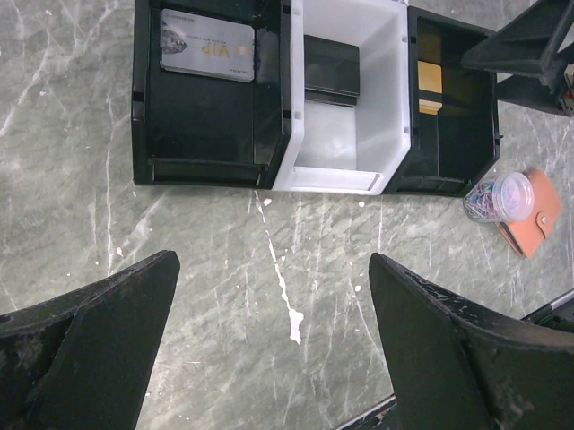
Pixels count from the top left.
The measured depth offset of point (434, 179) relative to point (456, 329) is 30.6 centimetres.
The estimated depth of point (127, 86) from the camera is 31.5 centimetres.
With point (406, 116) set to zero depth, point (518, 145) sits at 16.6 centimetres.
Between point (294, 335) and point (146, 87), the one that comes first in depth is point (146, 87).
